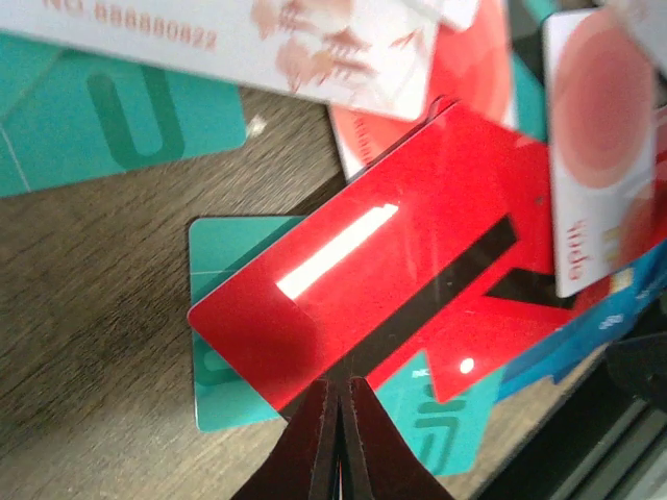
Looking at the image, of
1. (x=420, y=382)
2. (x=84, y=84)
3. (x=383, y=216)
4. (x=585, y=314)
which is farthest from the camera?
(x=585, y=314)

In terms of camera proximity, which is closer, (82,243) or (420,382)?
(82,243)

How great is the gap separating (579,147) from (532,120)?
0.02 meters

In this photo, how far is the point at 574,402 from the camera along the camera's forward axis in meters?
0.19

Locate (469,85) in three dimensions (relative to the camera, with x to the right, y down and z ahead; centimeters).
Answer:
(3.4, -4.3, 10.4)

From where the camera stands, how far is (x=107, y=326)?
0.280 ft

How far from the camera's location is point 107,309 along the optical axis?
84 millimetres

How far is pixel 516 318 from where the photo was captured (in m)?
0.14

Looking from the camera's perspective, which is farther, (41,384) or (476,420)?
(476,420)

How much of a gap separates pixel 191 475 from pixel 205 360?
0.106ft

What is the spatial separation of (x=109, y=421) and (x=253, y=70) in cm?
8.2

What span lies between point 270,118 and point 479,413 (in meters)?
0.12

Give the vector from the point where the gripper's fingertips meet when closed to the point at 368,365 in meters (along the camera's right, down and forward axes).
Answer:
(0.008, -0.003, 0.021)

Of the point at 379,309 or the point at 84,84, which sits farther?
the point at 379,309

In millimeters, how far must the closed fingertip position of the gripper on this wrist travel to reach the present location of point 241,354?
26

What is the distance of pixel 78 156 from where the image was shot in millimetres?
75

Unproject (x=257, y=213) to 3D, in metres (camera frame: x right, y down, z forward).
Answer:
(-0.018, -0.009, 0.093)

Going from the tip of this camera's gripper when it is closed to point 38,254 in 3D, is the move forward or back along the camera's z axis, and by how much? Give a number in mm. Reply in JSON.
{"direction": "back", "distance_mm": 18}

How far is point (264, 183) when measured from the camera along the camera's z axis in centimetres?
9.2

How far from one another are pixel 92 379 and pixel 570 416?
199 millimetres

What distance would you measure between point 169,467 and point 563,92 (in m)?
0.15

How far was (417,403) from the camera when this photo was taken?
0.429 ft

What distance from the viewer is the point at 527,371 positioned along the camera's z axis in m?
0.15

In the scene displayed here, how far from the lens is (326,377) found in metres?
0.11

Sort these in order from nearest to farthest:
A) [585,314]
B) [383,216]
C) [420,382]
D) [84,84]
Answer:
[84,84]
[383,216]
[420,382]
[585,314]

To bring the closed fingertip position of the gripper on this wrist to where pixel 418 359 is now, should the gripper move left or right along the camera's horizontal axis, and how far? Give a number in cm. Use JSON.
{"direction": "right", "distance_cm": 2.4}

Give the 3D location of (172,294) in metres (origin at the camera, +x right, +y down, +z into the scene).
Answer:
(-0.036, 0.009, 0.089)
